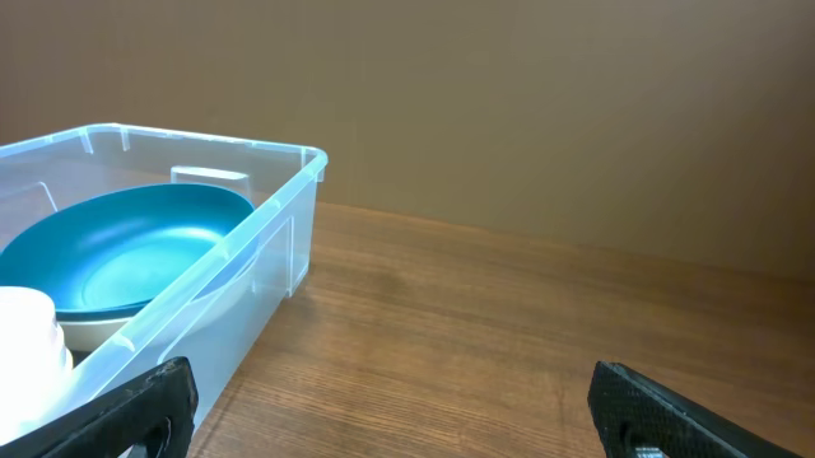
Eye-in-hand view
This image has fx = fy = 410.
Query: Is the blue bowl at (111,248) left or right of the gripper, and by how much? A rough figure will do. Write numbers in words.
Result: left twenty-nine centimetres
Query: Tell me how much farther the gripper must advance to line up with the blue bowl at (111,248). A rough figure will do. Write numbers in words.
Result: twenty-nine centimetres
